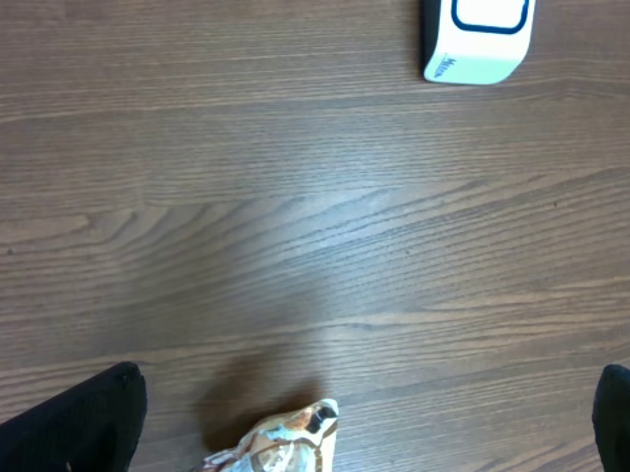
For the fingertips to be even with the colorful candy bag at column 288, row 445, the arm must advance 6.4 inches.
For the fingertips to be even with the white scanner at column 477, row 30, the arm must advance 13.7 inches.
The alignment correction needed for the white scanner at column 477, row 30 in the end effector's frame is 3.9 inches to the right and 2.8 inches up.
The lateral offset of the colorful candy bag at column 288, row 445 from the gripper fingertips is 2.4 inches to the left.
